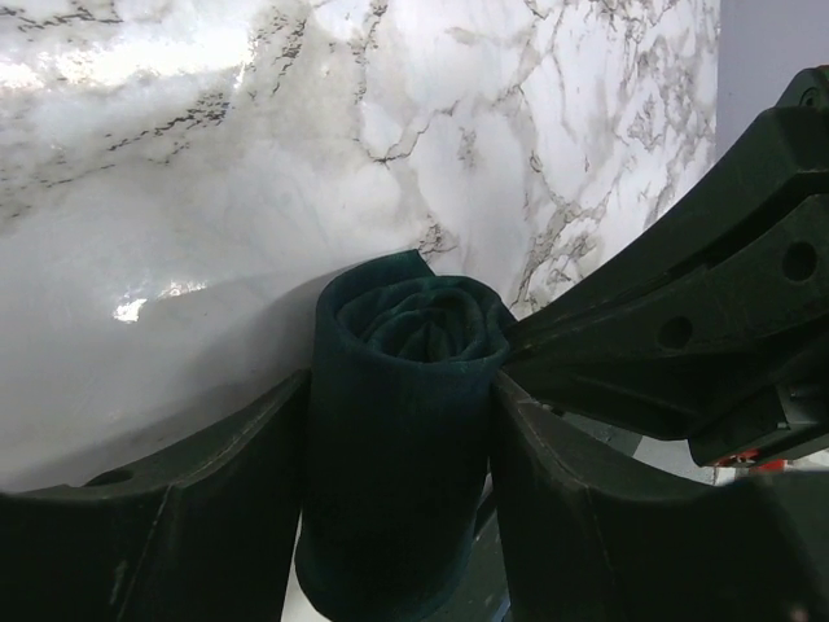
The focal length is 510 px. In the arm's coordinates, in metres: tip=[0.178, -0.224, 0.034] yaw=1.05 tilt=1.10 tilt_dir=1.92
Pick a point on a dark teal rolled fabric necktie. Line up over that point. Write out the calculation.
Dark teal rolled fabric necktie: pixel (403, 498)
Spot straight below the gripper: (339, 369)
Gap right in the image ~ -0.021 m (measured parallel to the ground, though from here the point appears right of the landing spot)
Gap up in the image ~ -0.022 m
Image right, in the arm's axes = (cos(yaw), sin(yaw)) = (cos(1.05), sin(1.05)) = (0.498, 0.867)
Image up, in the arm's axes = (-sin(yaw), cos(yaw)) = (-0.867, 0.498)
Move = gap right * image right + gap up * image up = -0.021 * (0.498, 0.867) + (-0.022) * (-0.867, 0.498) = (0.009, -0.029) m
Goal = tip + move = (0.178, -0.224) + (0.009, -0.029) = (0.187, -0.253) m
Length of the move = sqrt(0.009**2 + (-0.029)**2) = 0.030 m
Lined up before moving (within 0.02 m)? 0.030 >= 0.02, so no
